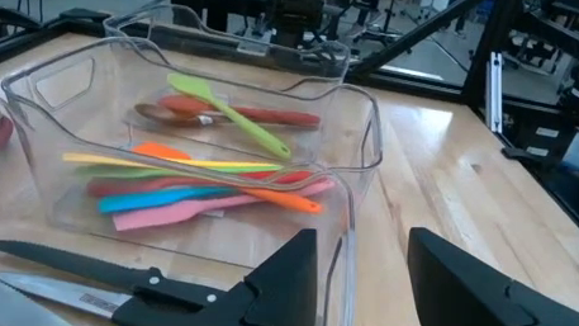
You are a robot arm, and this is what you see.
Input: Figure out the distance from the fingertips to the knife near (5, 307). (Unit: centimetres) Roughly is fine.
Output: 23cm
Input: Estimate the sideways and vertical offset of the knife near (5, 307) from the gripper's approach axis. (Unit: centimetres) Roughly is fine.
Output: 19cm left / 9cm down
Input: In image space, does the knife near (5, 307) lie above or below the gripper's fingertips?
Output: below
